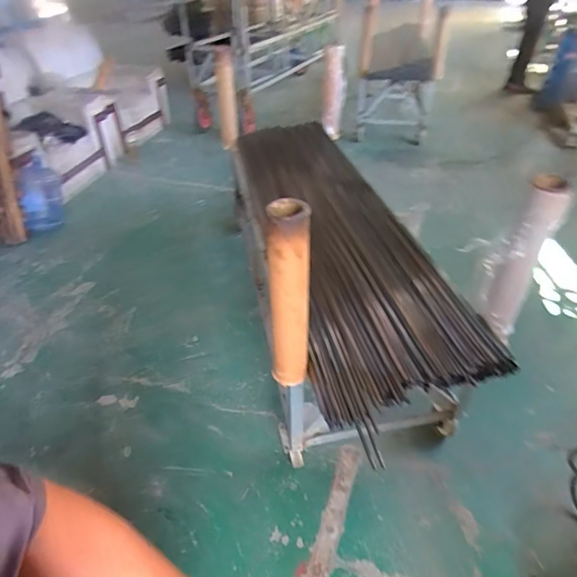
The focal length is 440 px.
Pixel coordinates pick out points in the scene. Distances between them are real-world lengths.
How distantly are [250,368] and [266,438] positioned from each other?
327 mm

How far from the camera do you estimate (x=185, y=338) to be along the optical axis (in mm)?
2041

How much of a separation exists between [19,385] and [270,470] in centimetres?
111.0

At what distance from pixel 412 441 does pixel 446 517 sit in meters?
0.258

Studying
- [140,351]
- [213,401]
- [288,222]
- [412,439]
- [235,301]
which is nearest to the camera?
[288,222]

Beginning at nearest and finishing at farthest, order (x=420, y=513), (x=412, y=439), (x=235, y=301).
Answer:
(x=420, y=513), (x=412, y=439), (x=235, y=301)

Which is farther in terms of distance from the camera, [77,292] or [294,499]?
[77,292]

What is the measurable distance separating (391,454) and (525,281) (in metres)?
0.789

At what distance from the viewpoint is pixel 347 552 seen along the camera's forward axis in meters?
1.354

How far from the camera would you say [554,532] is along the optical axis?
1382 mm

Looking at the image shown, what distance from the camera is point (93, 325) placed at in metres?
2.068

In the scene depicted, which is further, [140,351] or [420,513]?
[140,351]

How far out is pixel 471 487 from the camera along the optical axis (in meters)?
1.498

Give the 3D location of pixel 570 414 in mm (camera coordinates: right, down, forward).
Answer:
(1086, 484, 1686)

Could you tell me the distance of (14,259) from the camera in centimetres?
247.6

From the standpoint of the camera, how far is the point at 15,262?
246.0 cm

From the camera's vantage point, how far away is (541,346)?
1936 mm

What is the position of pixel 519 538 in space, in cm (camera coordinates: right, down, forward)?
(72.4, 78.3, 137.4)

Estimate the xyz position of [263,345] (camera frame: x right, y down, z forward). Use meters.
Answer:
(-0.109, 0.248, 1.909)

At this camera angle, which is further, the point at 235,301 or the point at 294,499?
the point at 235,301

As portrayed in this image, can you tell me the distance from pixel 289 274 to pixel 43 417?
1338 mm

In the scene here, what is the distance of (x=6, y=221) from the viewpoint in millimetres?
2452

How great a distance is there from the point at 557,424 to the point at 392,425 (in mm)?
697
